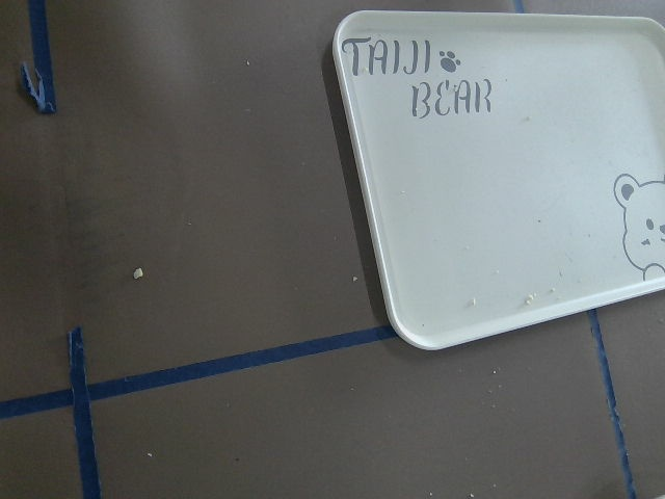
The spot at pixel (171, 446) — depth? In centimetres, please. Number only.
29.6
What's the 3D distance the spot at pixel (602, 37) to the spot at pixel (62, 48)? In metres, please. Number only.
0.470
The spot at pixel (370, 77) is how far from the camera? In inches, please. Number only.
14.9
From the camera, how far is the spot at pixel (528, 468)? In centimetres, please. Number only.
37.5
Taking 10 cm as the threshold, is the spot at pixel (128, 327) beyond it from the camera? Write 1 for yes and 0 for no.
1
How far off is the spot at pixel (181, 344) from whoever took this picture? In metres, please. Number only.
0.306
